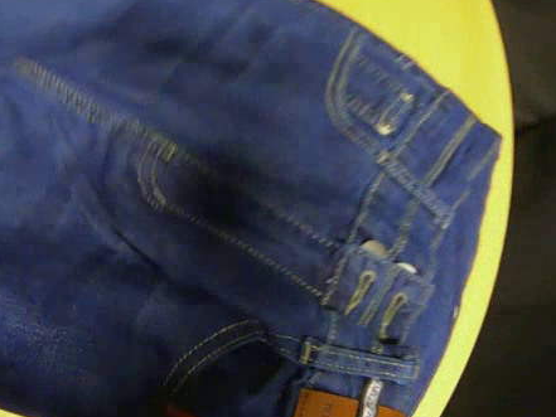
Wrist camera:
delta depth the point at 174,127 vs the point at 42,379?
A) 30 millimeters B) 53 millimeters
B
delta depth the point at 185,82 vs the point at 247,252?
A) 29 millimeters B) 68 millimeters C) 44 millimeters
A
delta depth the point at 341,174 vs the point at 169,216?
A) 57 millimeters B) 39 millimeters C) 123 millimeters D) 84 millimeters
B
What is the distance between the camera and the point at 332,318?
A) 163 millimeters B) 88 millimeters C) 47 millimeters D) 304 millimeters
A
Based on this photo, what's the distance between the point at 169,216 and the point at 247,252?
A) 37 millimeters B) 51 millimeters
A
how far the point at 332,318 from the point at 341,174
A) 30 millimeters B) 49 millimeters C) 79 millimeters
C
